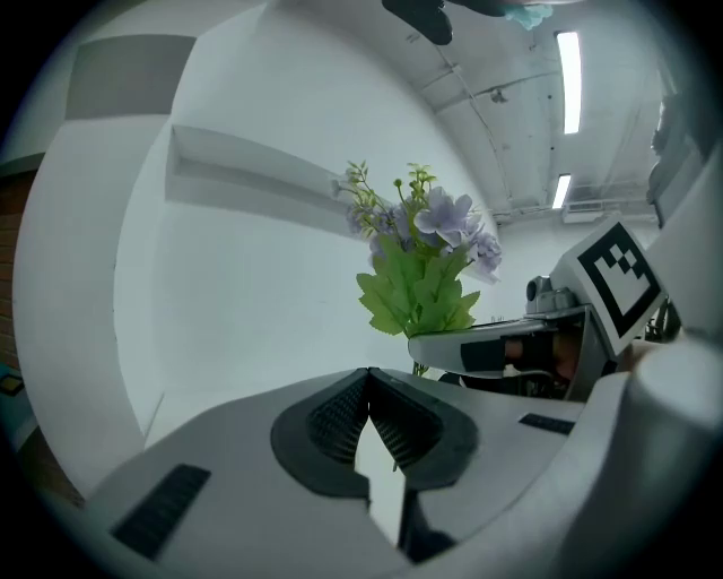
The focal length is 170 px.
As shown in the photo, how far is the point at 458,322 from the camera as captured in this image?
13.3 centimetres

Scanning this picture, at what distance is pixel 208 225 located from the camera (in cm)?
29.9

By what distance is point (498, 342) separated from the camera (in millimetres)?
88

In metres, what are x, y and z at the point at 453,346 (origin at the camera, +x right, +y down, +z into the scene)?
(0.063, 0.041, 0.108)

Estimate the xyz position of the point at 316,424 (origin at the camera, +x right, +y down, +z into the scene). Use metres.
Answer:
(-0.020, 0.059, 0.061)

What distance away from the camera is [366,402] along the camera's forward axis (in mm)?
99

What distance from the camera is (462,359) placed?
0.103m

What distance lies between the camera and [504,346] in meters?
0.085

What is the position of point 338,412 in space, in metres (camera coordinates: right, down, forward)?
(-0.013, 0.064, 0.076)

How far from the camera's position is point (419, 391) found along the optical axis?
76 mm

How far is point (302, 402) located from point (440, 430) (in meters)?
0.062

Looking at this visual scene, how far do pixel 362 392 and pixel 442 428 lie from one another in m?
0.056

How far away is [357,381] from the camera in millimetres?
94

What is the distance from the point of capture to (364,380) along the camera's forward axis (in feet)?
0.321
